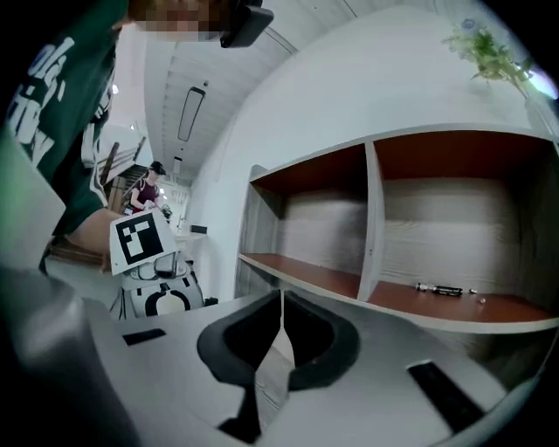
distance camera the surface at column 336, row 333
A) 0.194 m
B) 0.098 m
C) 0.050 m

C) 0.050 m

distance camera the surface at column 248, row 309
A) 0.045 m
B) 0.028 m
C) 0.018 m
D) 0.072 m

D) 0.072 m

distance camera the surface at column 243, row 314
A) 0.031 m
B) 0.145 m
C) 0.067 m

C) 0.067 m

Quick check: how far is the surface at column 248, row 309 from the surface at column 243, row 314 (meters)?

0.006 m

